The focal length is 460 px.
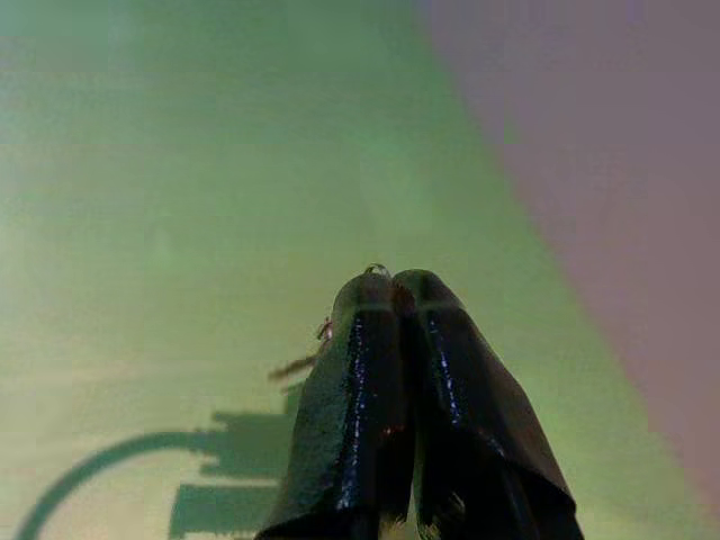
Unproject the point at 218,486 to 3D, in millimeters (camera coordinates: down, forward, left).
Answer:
(69, 141, 44)

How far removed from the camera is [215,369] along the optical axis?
16.0cm

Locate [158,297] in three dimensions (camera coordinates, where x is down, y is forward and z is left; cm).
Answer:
(1.2, 17.1, 7.7)

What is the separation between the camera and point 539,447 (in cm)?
6.5

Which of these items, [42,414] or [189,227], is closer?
[42,414]

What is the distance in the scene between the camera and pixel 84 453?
0.444ft

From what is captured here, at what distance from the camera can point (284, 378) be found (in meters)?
0.17

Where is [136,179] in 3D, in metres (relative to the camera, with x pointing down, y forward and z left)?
(-0.039, 0.203, 0.101)

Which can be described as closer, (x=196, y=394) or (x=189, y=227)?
(x=196, y=394)

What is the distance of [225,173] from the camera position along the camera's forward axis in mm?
220

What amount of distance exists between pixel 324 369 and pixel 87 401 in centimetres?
11.3

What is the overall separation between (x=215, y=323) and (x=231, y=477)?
5.5cm

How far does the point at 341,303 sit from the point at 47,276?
13.6cm

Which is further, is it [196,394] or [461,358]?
[196,394]

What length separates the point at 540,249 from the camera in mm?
247

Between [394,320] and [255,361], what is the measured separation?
10.3cm

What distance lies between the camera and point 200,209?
203 mm

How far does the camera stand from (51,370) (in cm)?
14.6

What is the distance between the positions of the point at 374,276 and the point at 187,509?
0.10m

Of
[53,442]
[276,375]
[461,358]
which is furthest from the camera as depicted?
[276,375]

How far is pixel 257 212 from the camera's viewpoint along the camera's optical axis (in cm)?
21.1

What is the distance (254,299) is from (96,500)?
0.08 metres

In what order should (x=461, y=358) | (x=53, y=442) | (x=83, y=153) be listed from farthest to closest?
(x=83, y=153), (x=53, y=442), (x=461, y=358)
